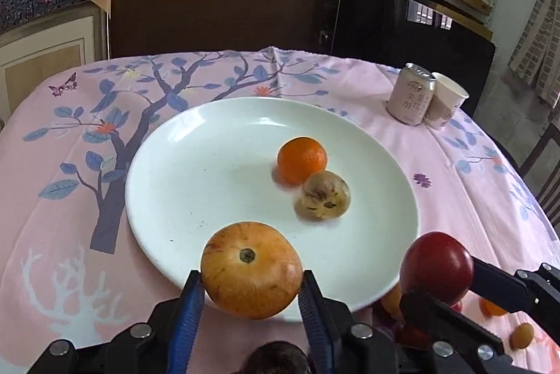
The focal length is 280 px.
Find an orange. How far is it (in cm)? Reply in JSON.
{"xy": [300, 157], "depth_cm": 24.2}
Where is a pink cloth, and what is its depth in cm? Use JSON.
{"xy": [41, 253], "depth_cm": 18.8}
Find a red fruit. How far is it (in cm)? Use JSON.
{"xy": [436, 266], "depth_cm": 10.2}
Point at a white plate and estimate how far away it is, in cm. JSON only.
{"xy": [199, 175], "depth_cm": 25.8}
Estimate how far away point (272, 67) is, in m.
0.439
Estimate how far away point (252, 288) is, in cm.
10.3
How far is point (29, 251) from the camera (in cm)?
18.6
